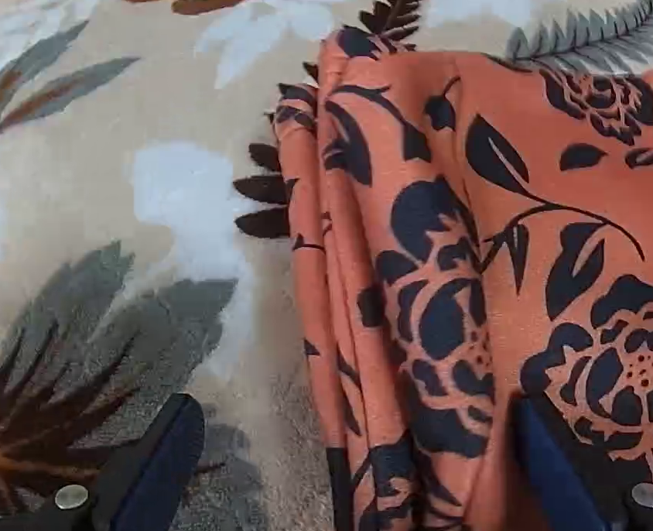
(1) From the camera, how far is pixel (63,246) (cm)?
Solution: Depth: 16.7 cm.
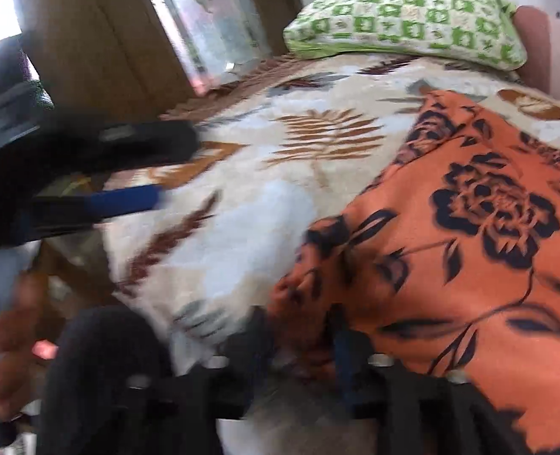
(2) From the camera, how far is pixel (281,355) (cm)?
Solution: Depth: 11.2 cm.
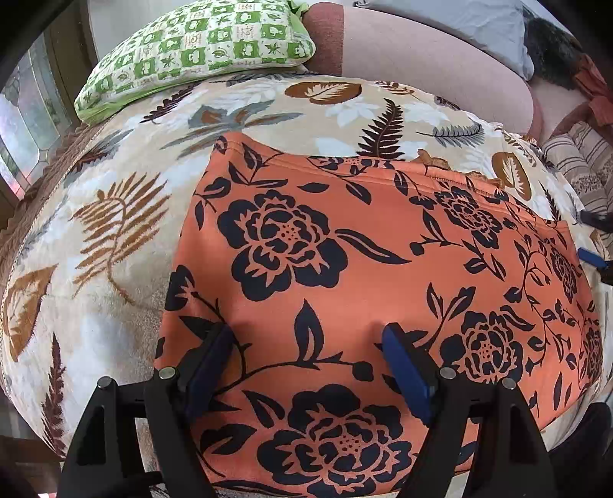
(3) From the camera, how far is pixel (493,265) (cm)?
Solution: Depth: 14.6 cm.
